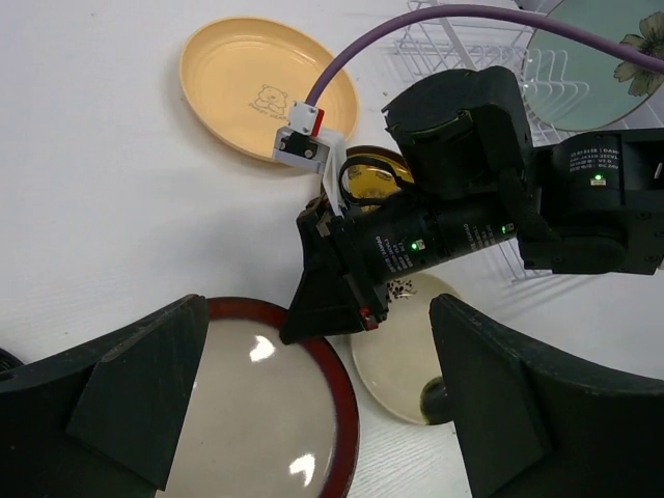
(1) How far should the end effector advance along its axis to be level with the red-rimmed plate at (271, 430) (cm)?
Solution: 1.5 cm
(2) How much lateral travel brings the tool tip in line with the cream plate at (395, 357)?
[A] right: 6.5 cm [B] left: 6.5 cm
Solution: [A]
(3) I want to know how far the orange-yellow plate at (245, 66) is from the camera.
[A] 101.8 cm [B] 46.5 cm
Solution: [B]
